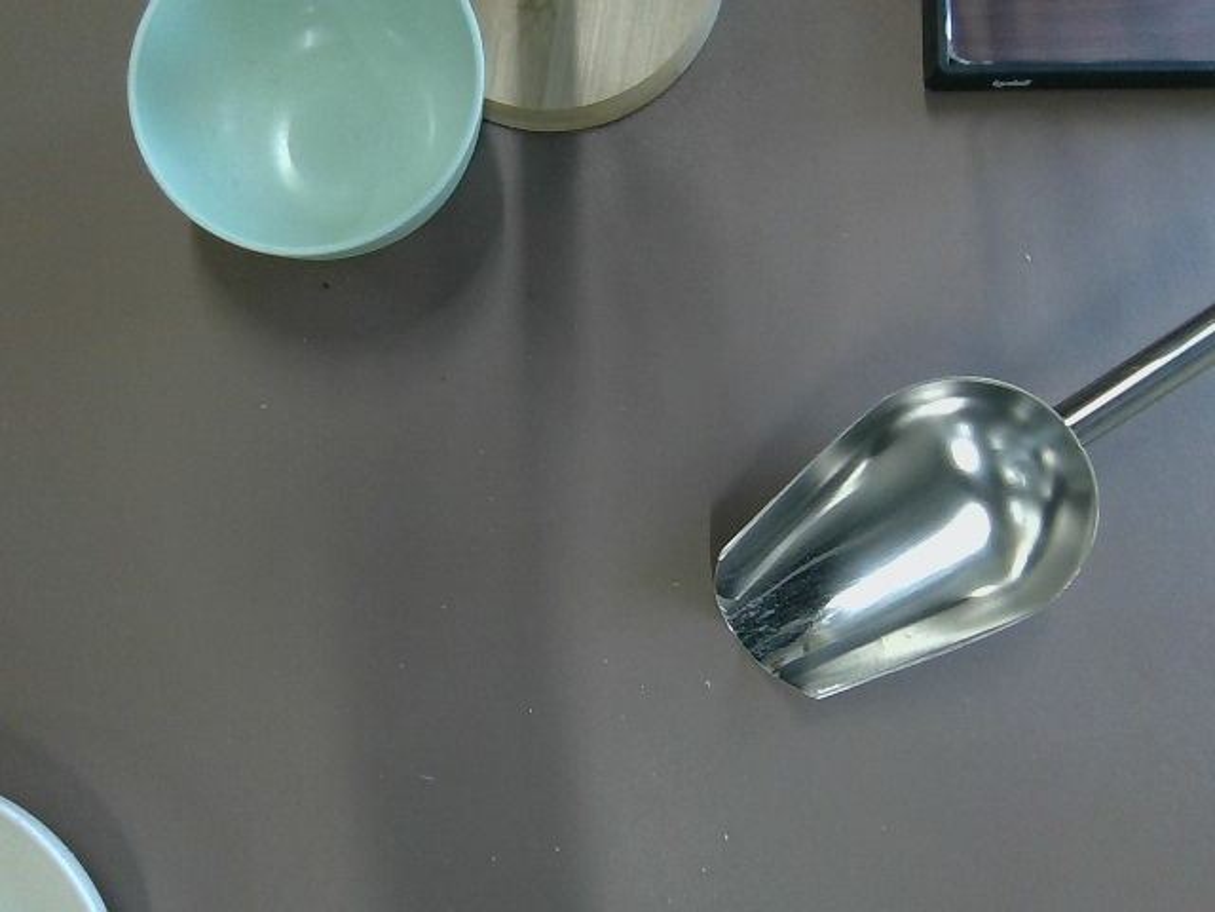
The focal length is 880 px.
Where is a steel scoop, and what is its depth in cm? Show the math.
Location: (942, 521)
Edge pixels: (935, 381), (1031, 612)
Size in pixels = √((1031 - 935)² + (612 - 381)²) = 250 px
Physical size ≈ 9.5 cm
Depth = focal length · physical size / size in pixels = 880 · 9.5 / 250 = 33.4 cm
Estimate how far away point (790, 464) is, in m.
0.372
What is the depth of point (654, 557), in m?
0.371
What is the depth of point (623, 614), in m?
0.370
